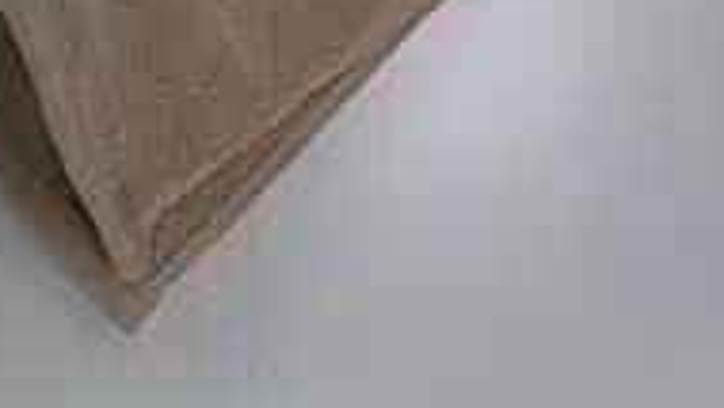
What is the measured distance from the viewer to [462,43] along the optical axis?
35.5cm

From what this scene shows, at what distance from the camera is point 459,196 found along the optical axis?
0.351 meters

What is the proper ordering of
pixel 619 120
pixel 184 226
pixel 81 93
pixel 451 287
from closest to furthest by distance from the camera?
pixel 81 93
pixel 184 226
pixel 451 287
pixel 619 120

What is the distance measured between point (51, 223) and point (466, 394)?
18.4 cm

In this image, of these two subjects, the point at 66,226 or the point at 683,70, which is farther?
the point at 683,70

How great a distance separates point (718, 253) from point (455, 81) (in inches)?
7.90

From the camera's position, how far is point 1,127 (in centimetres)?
22.9

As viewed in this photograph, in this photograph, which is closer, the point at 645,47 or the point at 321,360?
the point at 321,360

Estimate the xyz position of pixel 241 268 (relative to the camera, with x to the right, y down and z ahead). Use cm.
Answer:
(-4.2, 2.2, 28.3)

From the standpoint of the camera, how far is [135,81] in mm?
248

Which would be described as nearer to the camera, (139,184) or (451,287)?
(139,184)

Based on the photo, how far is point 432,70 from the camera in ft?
1.128

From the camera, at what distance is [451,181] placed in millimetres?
348

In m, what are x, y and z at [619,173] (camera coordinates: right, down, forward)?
(0.119, -0.016, 0.421)

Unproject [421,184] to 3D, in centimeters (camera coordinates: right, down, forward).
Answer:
(2.2, -0.8, 33.8)

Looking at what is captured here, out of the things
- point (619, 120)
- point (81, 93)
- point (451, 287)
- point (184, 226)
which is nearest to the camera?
point (81, 93)

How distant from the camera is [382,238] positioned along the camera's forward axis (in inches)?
12.75

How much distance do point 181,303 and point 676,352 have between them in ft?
0.896

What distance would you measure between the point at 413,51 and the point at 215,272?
0.125 m

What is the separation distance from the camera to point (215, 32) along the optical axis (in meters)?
0.269

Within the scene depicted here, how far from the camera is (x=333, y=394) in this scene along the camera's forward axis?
1.007 feet

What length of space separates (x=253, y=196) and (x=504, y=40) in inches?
5.90

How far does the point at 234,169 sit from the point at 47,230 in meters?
0.066
